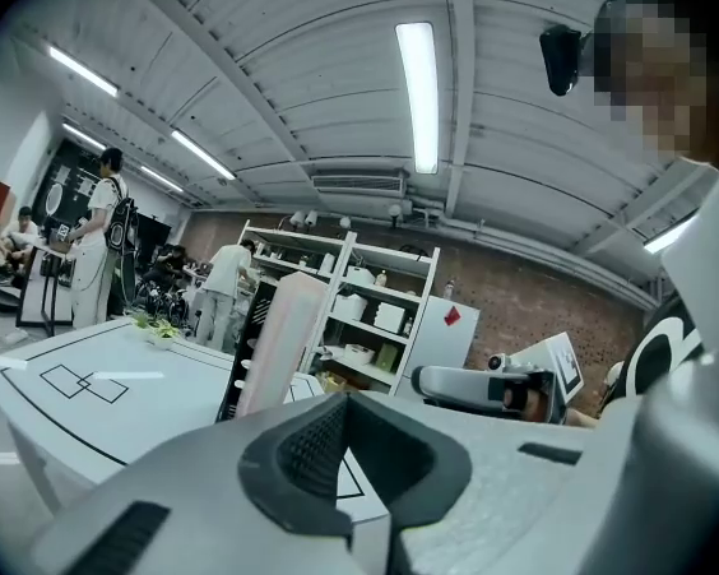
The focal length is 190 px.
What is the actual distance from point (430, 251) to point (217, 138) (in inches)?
149.80

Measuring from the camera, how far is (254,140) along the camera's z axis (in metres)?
2.231

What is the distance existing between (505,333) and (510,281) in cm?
72.0

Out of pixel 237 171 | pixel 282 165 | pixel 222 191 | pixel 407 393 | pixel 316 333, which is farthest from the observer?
pixel 222 191

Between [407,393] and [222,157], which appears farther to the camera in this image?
[222,157]

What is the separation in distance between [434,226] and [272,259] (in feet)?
7.689

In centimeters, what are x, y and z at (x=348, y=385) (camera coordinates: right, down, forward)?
(-12.4, 124.0, 225.1)

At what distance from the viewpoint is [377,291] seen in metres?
2.108

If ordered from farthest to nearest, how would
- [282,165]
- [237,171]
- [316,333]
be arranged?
[237,171], [282,165], [316,333]

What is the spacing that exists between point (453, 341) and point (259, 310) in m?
1.876

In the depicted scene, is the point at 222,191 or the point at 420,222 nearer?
the point at 420,222

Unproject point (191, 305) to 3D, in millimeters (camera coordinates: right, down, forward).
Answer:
(-2773, 269, 2527)

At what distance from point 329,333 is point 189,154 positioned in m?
4.408

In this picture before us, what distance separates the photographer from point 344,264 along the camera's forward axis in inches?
89.68

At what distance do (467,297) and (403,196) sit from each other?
5.202 ft

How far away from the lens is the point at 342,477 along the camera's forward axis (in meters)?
0.278

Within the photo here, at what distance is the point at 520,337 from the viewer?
2.163m

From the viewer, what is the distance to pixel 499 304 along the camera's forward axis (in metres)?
2.324

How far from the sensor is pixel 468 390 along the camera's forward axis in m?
0.144

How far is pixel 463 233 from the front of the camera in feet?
7.772

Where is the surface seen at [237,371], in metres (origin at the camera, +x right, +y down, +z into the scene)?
(-0.265, 0.184, 0.352)

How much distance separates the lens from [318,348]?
201.1 cm

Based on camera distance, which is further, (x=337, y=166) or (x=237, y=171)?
(x=237, y=171)
